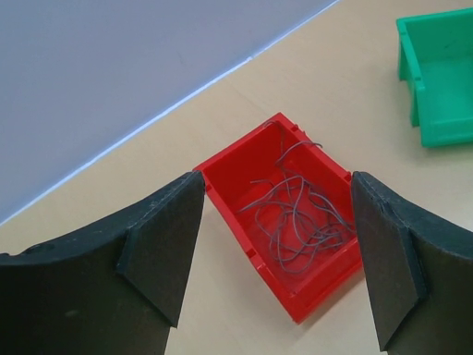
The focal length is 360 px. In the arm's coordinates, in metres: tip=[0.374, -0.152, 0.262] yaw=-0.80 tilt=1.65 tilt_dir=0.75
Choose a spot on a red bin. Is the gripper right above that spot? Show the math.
Red bin: at (228, 179)
Spot straight below the gripper: (344, 340)
Error right in the image ~ -0.108 m
Error up in the image ~ 0.158 m
Image right, in the arm's axes = (cos(yaw), sin(yaw)) = (cos(-0.80), sin(-0.80)) = (0.697, -0.717)
Image up, in the arm's axes = (-sin(yaw), cos(yaw)) = (0.717, 0.697)
Move = error right * image right + error up * image up = -0.108 * (0.697, -0.717) + 0.158 * (0.717, 0.697) = (0.038, 0.188) m
Goal = tip + move = (0.374, -0.152) + (0.038, 0.188) = (0.412, 0.036) m
Length of the move = sqrt(0.038**2 + 0.188**2) = 0.192 m
Lined up (within 0.02 m)? 0.192 >= 0.02, so no
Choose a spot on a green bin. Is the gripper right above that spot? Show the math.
Green bin: at (459, 79)
Spot straight below the gripper: (344, 340)
Error right in the image ~ 0.195 m
Error up in the image ~ 0.308 m
Image right, in the arm's axes = (cos(yaw), sin(yaw)) = (cos(-0.80), sin(-0.80)) = (0.697, -0.717)
Image up, in the arm's axes = (-sin(yaw), cos(yaw)) = (0.717, 0.697)
Move = error right * image right + error up * image up = 0.195 * (0.697, -0.717) + 0.308 * (0.717, 0.697) = (0.357, 0.075) m
Goal = tip + move = (0.374, -0.152) + (0.357, 0.075) = (0.731, -0.077) m
Length of the move = sqrt(0.357**2 + 0.075**2) = 0.365 m
Lined up (within 0.02 m)? 0.365 >= 0.02, so no
